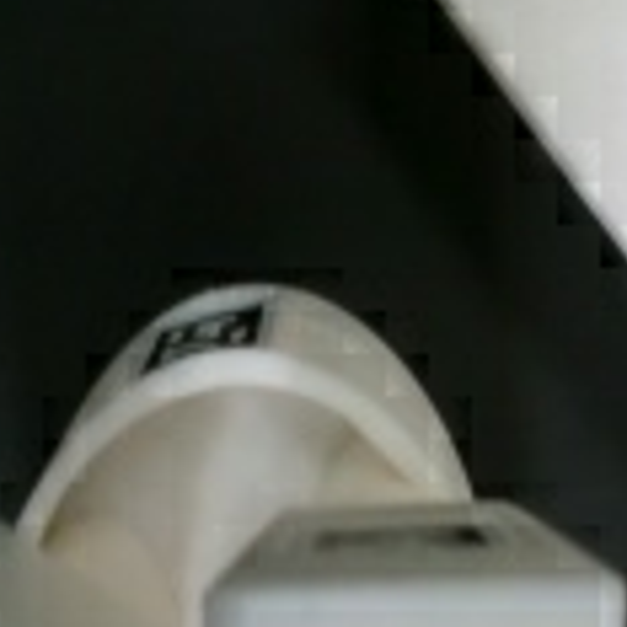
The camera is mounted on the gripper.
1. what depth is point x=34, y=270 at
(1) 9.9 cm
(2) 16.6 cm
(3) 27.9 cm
2
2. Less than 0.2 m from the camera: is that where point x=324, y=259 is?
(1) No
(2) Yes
2
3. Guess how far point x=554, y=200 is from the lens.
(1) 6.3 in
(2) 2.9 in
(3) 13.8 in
1
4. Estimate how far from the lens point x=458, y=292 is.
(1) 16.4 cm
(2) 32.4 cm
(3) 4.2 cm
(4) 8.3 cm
1
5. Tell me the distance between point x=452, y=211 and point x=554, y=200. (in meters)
0.019 m
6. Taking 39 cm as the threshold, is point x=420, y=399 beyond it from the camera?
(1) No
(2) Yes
1
